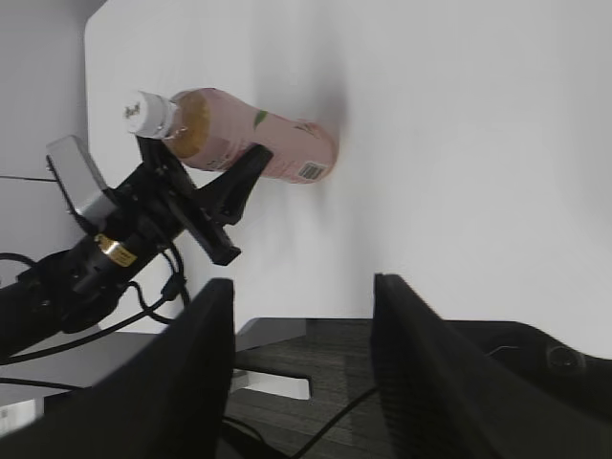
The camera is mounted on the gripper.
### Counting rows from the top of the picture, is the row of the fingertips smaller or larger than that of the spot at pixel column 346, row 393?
smaller

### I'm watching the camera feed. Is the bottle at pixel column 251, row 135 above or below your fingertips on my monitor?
above

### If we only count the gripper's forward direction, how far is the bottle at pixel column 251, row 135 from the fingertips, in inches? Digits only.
10.8

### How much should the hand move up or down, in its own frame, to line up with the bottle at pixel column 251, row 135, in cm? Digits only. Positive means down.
2.8

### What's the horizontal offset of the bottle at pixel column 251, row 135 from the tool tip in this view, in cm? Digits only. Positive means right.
-3.7

